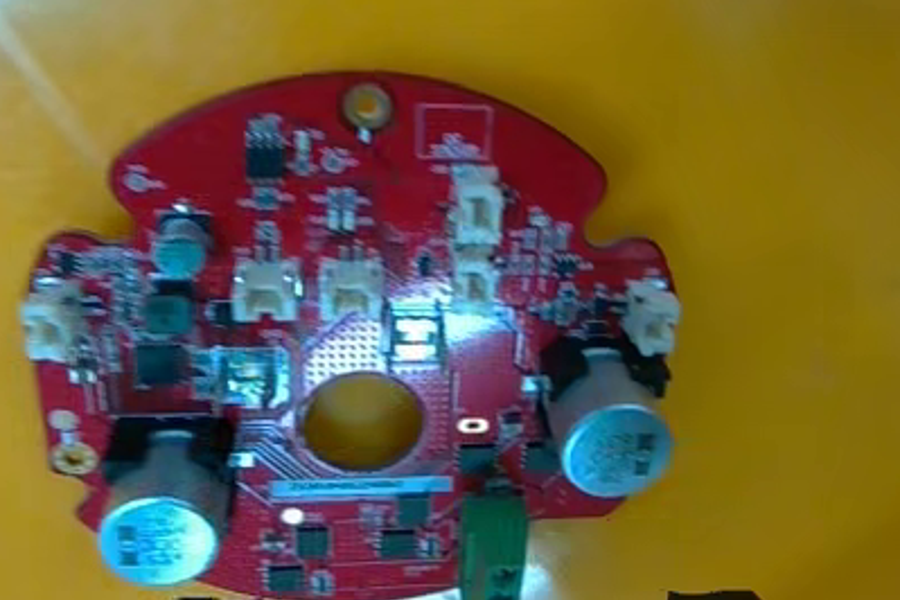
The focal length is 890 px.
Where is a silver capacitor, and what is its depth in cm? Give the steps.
Location: (605, 434)
Opposite edges: (585, 376), (633, 492)
Size in pixels = sqrt((633 - 585)**2 + (492 - 376)**2) = 126 px
Real size ~ 1.7 cm
Distance from the camera = focal length * real size / size in pixels = 890 * 1.7 / 126 = 12.0 cm
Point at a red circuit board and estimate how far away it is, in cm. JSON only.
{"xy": [395, 197], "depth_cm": 11.9}
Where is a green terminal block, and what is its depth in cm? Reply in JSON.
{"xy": [492, 533], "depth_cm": 13.6}
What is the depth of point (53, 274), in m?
0.119
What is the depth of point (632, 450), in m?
0.121
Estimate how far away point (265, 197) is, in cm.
11.7
